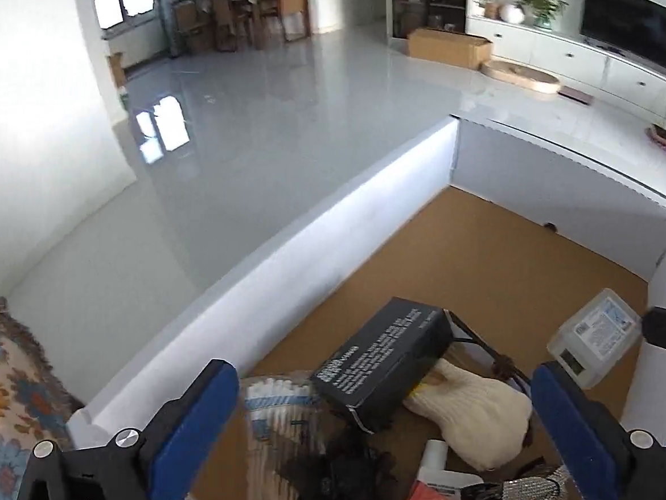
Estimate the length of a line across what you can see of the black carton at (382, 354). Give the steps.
Physical span ~ 6.0 cm
Endpoints: (358, 329), (414, 387)
Span in the image = sqrt((414 - 358)**2 + (387 - 329)**2) = 81 px
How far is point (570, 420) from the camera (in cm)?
7.4
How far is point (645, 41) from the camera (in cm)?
168.0
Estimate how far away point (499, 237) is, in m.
0.369
